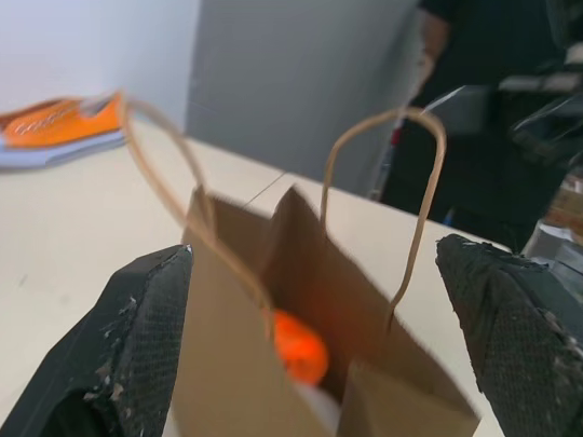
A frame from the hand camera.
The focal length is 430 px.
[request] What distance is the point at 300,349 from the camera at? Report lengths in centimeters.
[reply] 28.9 centimetres
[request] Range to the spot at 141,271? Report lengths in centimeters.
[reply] 7.8 centimetres
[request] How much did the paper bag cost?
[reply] I can't tell the bag's price from the photo.
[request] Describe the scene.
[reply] An open brown paper bag with two looped handles stands on a pale table between two dark, textured gripper fingers, with a rounded orange-red object inside it. Another orange item lies on the table to the left. The background is blurry, with a grey panel and what looks like a person in dark clothing.
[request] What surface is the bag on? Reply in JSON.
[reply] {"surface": "pale, cream-coloured tabletop"}
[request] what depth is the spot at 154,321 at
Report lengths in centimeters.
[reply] 7.3 centimetres
